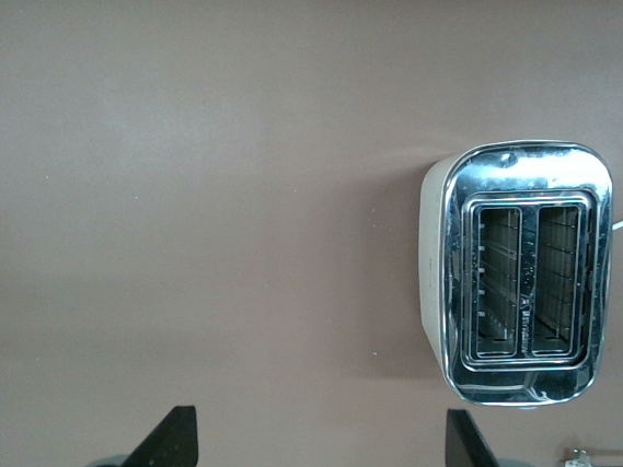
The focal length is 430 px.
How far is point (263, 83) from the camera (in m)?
0.533
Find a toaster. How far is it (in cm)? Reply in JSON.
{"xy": [515, 223], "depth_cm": 38.6}
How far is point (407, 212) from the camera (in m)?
0.556
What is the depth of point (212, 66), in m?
0.530
